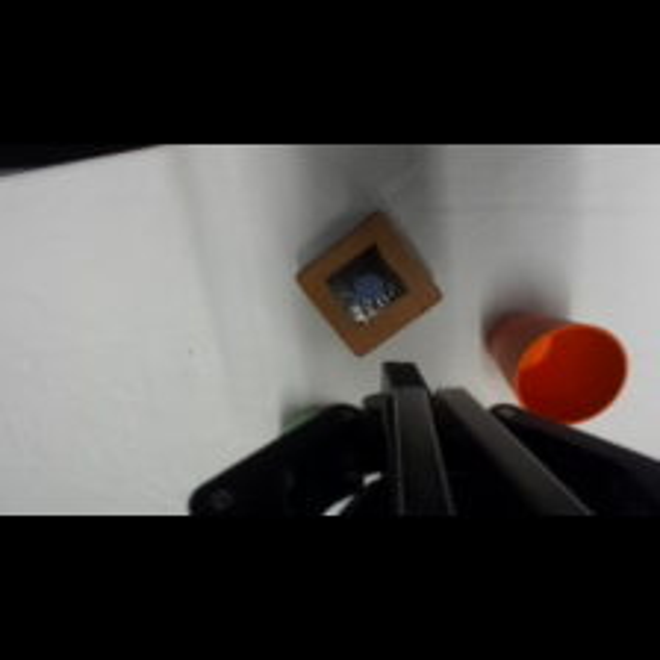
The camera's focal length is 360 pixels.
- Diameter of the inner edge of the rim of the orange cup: 8 cm
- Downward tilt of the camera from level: 74 deg
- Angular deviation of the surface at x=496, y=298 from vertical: 90 deg
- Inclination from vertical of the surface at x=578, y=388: 8 deg
